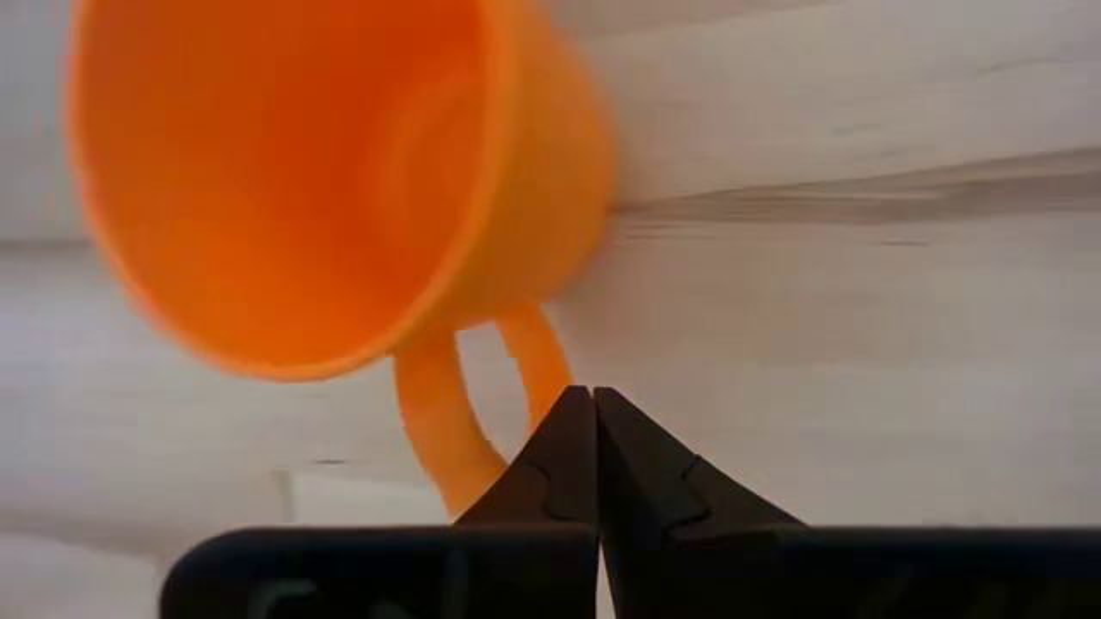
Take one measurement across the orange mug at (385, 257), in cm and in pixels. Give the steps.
True size ≈ 11.5 cm
Opposite edges: (109, 257), (585, 257)
Size in pixels = 585 - 109 = 476 px
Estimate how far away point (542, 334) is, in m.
0.166
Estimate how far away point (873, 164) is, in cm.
14.1
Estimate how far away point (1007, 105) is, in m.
0.131
